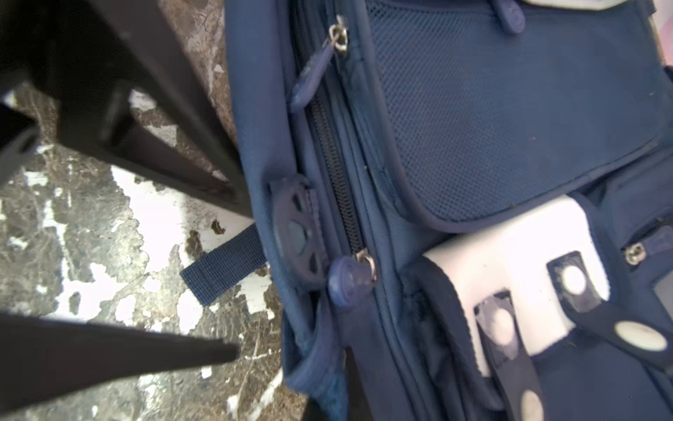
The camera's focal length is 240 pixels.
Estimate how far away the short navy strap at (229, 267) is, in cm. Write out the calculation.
Physical size ≈ 2.2 cm
Edge pixels: (216, 248), (239, 281)
Size in the image = √((239 - 216)² + (281 - 248)²) = 40 px
Distance from the camera = focal length × physical size / size in the image = 240 × 2.2 / 40 = 13.2 cm
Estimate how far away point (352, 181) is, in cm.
9.6
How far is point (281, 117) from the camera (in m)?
0.077
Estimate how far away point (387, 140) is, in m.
0.088
